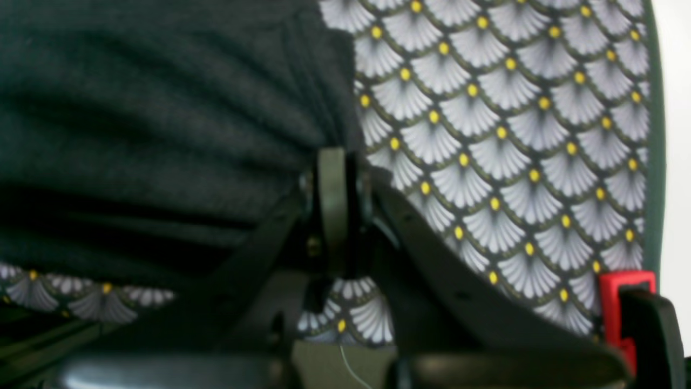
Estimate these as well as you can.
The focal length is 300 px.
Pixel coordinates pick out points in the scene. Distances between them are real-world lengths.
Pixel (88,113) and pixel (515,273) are 9 inches apart.
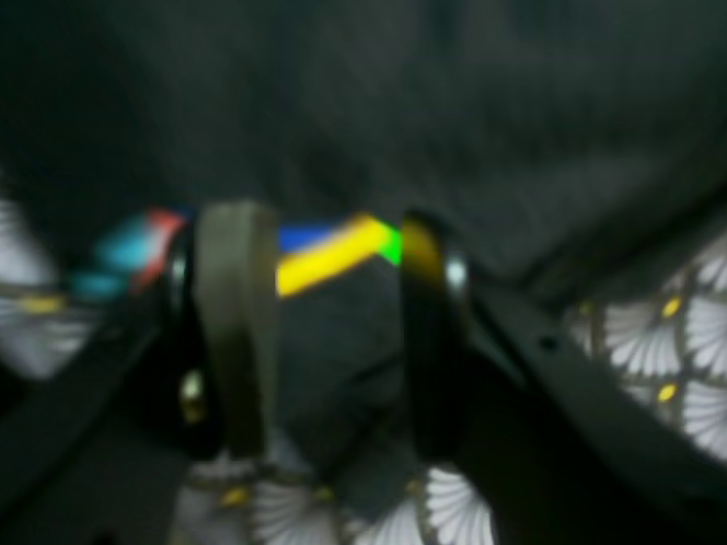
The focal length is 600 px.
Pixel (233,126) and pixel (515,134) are 3 inches apart.
